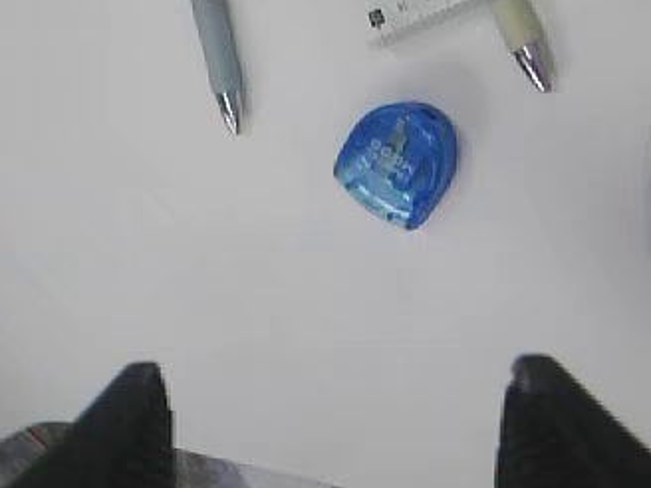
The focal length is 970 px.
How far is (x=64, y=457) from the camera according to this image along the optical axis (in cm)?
9.4

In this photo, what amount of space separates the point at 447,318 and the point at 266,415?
0.090m

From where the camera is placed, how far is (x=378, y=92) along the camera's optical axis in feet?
1.124

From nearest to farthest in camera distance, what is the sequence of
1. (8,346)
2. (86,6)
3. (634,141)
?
(634,141) → (86,6) → (8,346)

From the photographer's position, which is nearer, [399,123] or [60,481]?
[60,481]

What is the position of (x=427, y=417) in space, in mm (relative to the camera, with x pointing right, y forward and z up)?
(37, 360, -63)

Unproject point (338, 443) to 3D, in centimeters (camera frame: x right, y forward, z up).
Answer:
(0.5, 38.0, -7.6)

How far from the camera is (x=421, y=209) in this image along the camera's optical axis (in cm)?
32.6

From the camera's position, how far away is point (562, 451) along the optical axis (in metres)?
0.094

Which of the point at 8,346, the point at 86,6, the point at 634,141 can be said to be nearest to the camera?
the point at 634,141

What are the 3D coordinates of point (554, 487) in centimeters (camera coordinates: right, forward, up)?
(2.2, 9.7, -2.4)

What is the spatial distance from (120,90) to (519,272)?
176 millimetres

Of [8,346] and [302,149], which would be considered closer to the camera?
[302,149]

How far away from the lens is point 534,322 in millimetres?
335

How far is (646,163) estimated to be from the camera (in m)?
0.308

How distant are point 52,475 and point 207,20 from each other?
11.19 inches

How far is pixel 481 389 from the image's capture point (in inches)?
13.74

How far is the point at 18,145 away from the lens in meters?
0.422

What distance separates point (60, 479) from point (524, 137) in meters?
0.256

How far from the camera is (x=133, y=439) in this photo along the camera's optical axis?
10.0 cm

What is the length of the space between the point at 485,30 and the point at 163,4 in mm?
130

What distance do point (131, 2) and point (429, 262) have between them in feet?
0.513

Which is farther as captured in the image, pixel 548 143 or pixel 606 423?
pixel 548 143
